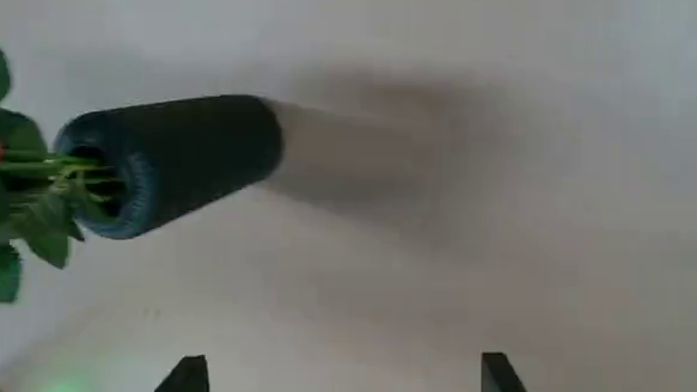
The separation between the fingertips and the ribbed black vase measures 25cm.
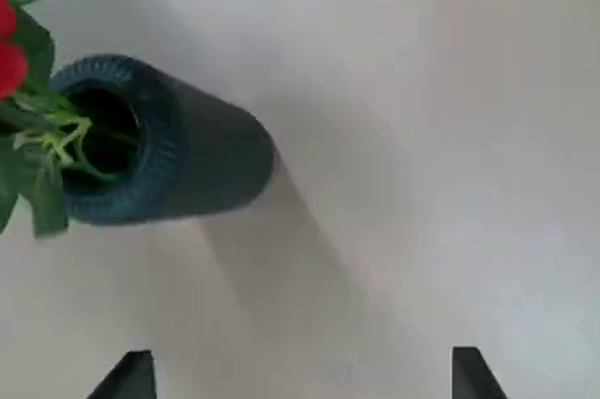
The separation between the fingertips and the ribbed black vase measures 20cm.
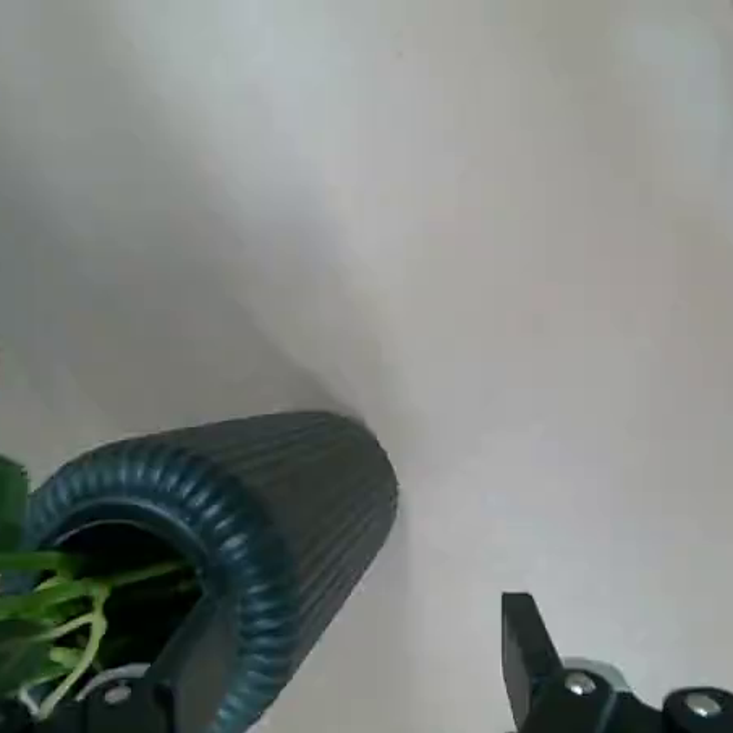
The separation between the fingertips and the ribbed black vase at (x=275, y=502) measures 7cm.
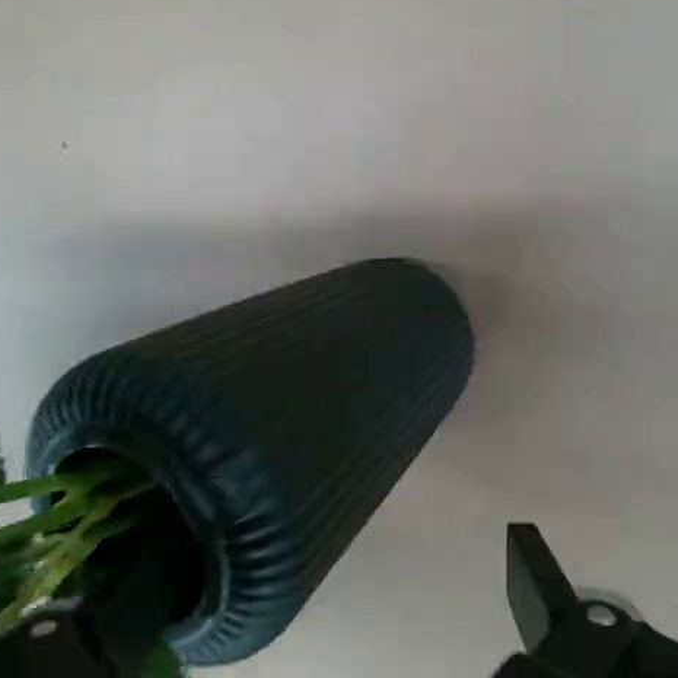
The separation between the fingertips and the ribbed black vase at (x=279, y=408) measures 4cm.
